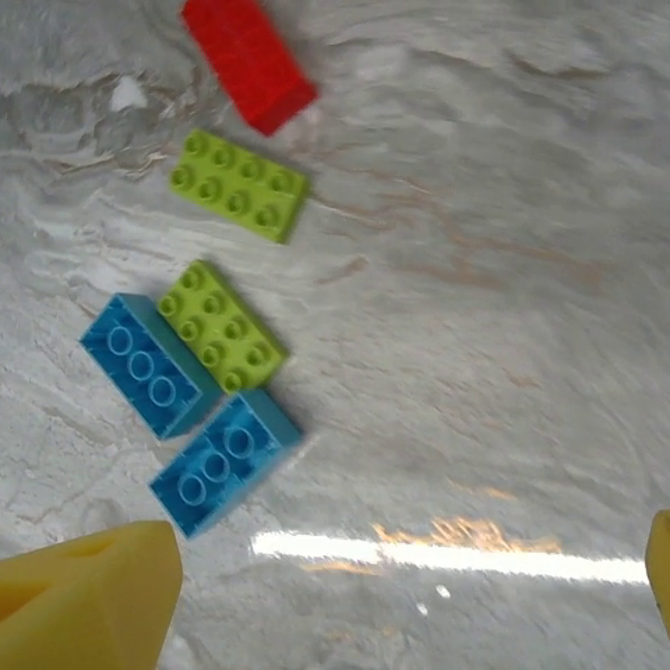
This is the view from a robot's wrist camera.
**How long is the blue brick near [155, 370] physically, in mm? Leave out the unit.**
68

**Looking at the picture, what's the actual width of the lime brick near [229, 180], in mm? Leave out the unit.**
31

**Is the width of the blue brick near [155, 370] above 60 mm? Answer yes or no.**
No

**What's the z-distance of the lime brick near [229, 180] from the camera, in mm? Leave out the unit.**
245

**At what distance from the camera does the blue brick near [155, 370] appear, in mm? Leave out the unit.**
241

